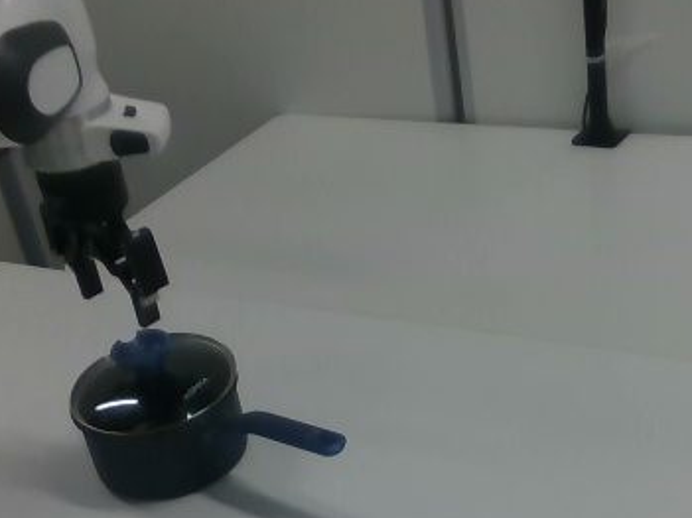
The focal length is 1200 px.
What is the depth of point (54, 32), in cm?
95.0
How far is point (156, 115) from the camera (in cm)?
105.9
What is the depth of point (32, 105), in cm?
92.2
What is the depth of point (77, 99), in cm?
101.4
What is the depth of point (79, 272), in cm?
118.0
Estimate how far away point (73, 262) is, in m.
1.17
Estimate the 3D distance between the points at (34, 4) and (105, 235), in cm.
22.2
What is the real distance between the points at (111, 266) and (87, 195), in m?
0.07
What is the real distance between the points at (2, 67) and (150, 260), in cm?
24.0
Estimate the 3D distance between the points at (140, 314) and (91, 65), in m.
0.23
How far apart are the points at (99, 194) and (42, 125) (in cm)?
13.3
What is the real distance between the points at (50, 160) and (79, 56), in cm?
9.5
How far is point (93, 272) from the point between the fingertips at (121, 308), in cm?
5.0
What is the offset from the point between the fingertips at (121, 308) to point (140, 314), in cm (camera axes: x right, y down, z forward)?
2.9, 0.8, -4.2
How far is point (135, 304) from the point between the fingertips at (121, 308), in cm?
5.6
